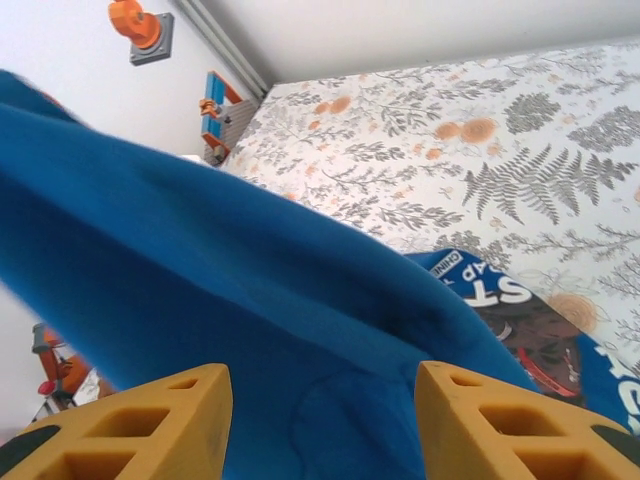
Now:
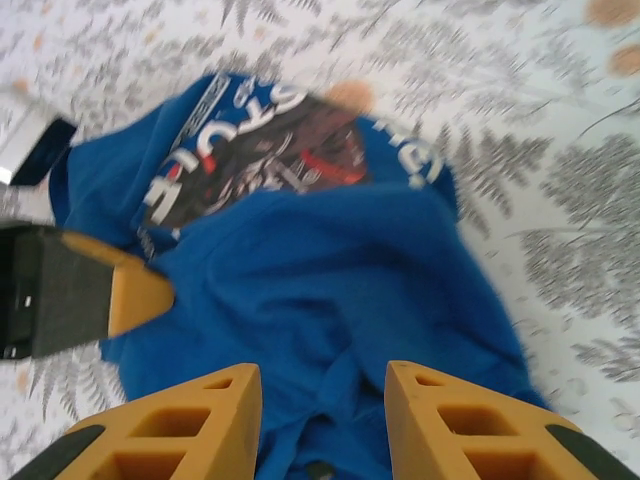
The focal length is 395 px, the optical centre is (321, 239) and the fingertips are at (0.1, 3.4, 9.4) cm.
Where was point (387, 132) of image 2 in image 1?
[609, 359]
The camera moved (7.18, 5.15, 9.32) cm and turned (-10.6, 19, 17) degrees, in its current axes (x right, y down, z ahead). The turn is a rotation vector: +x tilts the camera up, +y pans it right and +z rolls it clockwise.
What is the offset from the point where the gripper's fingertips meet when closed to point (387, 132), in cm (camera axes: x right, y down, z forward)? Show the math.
In image 1: (609, 359)
Lens distortion: small
Without the rotation = (609, 359) rotated by (10.6, -19, -17) degrees = (448, 215)
Parallax in y = 215 - 132 = 83 px
Pixels from centre = 215 - 239 = -24 px
Depth = (focal length × move down - pixels from centre × move ahead) / parallax = (395 × 5.15 - (-24) × 9.32) / 83 = (2034.25 - (-223.68)) / 83 = 2257.93 / 83 = 27.2 cm
Right of the camera = (x - centre x) × depth / focal length = (387 - 321) × 27.2 / 395 = 4.5 cm
Down from the camera = (y - centre y) × depth / focal length = (132 - 239) × 27.2 / 395 = -7.4 cm
Offset = (right, down, depth) - fingertips = (4.5, -7.4, 27.2) - (0.1, 3.4, 9.4) = (4.4, -10.8, 17.8) cm
Would closing now pinch that exact spot? no
